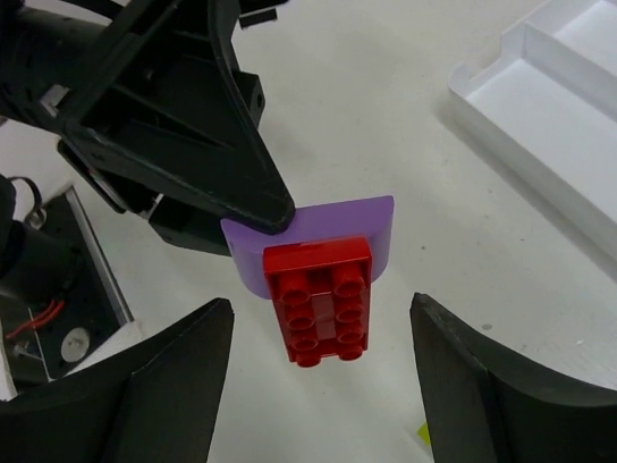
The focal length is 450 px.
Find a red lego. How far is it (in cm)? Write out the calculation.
Location: (318, 279)
Edge pixels: (275, 308), (368, 297)
Size in pixels = √((368 − 275)² + (308 − 297)²) = 94 px
Real size ≈ 3.1 cm
Depth = focal length × real size / size in pixels = 450 × 3.1 / 94 = 14.8 cm
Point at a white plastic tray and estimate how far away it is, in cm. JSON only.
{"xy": [585, 103], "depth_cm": 32.1}
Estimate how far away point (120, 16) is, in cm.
18.1
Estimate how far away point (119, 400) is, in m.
0.074
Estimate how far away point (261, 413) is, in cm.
30.9
